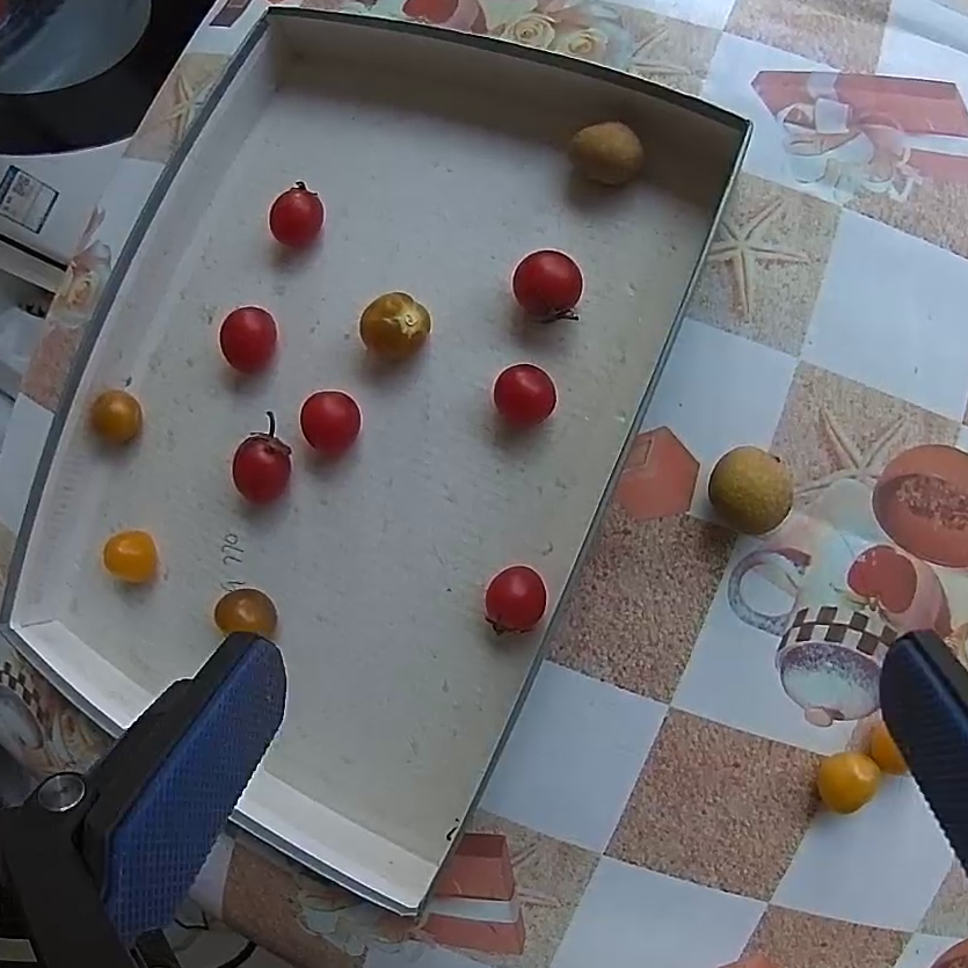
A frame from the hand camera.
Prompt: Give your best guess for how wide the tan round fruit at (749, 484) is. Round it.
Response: The breadth of the tan round fruit at (749, 484) is about 0.03 metres.

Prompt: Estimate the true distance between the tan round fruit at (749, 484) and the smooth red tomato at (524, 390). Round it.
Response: Going straight from the tan round fruit at (749, 484) to the smooth red tomato at (524, 390) covers 0.08 metres.

